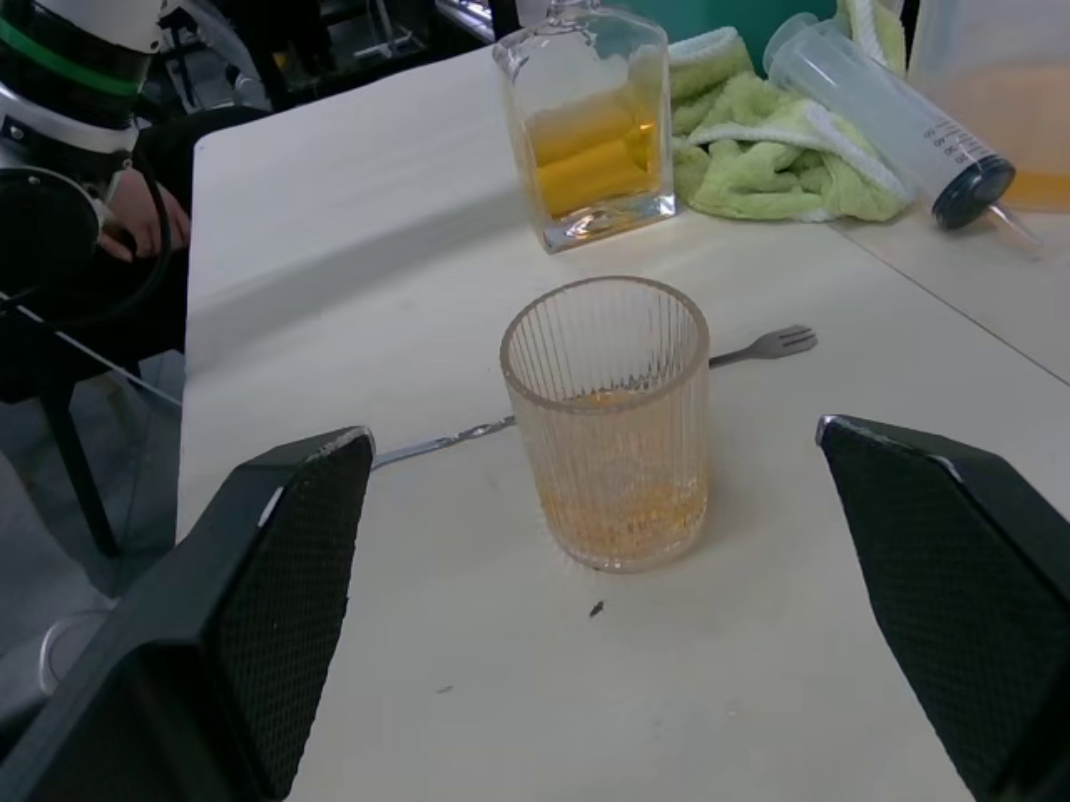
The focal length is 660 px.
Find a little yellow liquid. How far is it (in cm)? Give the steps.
Location: (596, 149)
Opposite edges: (533, 170), (657, 135)
Span in the image = sqrt((657 - 533)^2 + (170 - 135)^2) = 129 px
Physical span: about 7.7 cm
Depth = focal length * physical span / span in the image = 660 * 7.7 / 129 = 39.4 cm
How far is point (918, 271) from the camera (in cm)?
34.9
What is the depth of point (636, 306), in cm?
24.1
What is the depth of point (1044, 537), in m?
0.063
